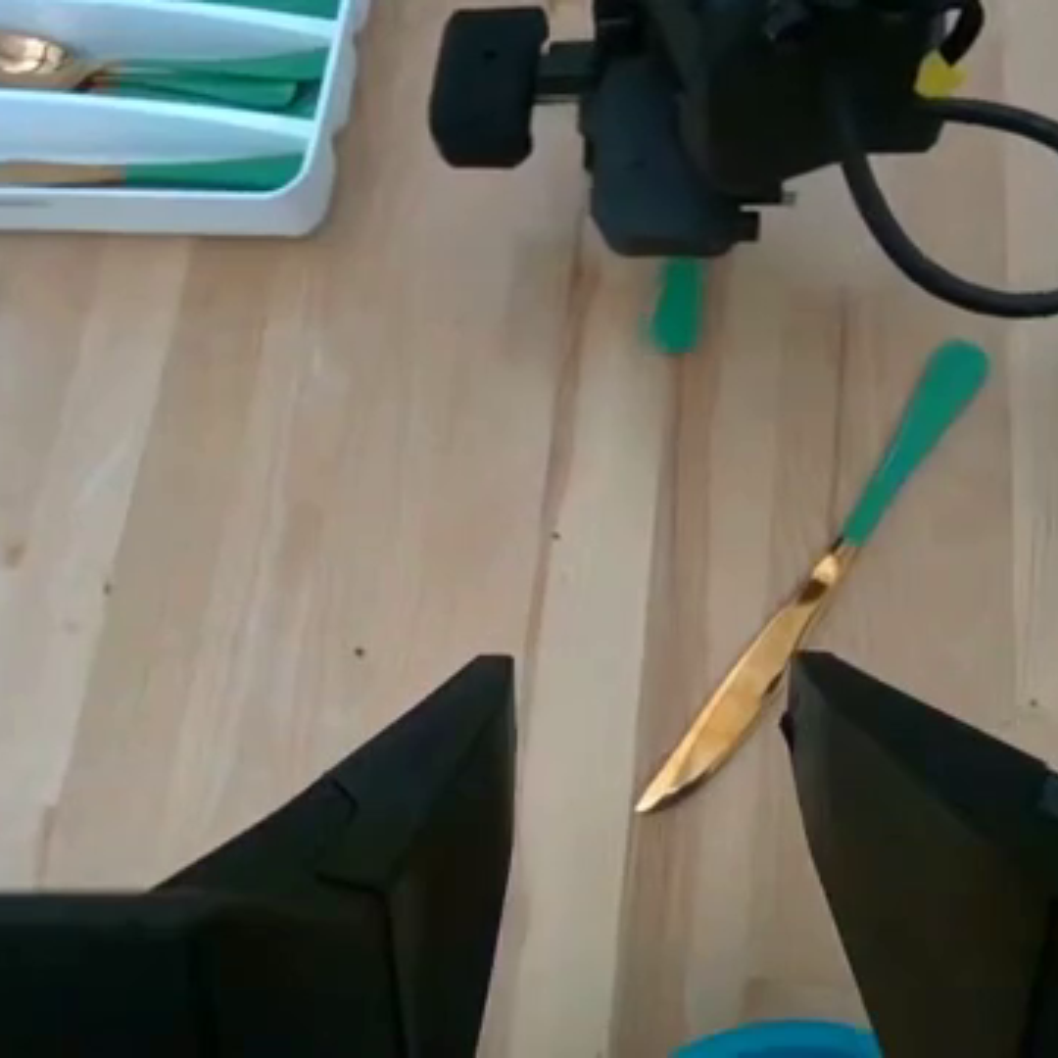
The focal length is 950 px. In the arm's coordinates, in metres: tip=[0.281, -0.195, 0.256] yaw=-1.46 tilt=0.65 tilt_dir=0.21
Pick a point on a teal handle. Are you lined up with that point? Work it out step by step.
Teal handle: pixel (956, 362)
Where the gripper would land, going straight down: (639, 796)
Gap right in the picture: about 0.136 m
Gap up in the picture: about 0.173 m
Picture right, in the arm's axes = (cos(yaw), sin(yaw)) = (cos(-1.46), sin(-1.46)) = (0.111, -0.994)
Picture up, in the arm's axes = (-sin(yaw), cos(yaw)) = (0.994, 0.111)
Move = gap right * picture right + gap up * picture up = 0.136 * (0.111, -0.994) + 0.173 * (0.994, 0.111) = (0.187, -0.116) m
Target = tip + move = (0.281, -0.195) + (0.187, -0.116) = (0.468, -0.311) m
Length of the move = sqrt(0.187^2 + (-0.116)^2) = 0.220 m
Lined up (within 0.02 m)? 0.220 >= 0.02, so no
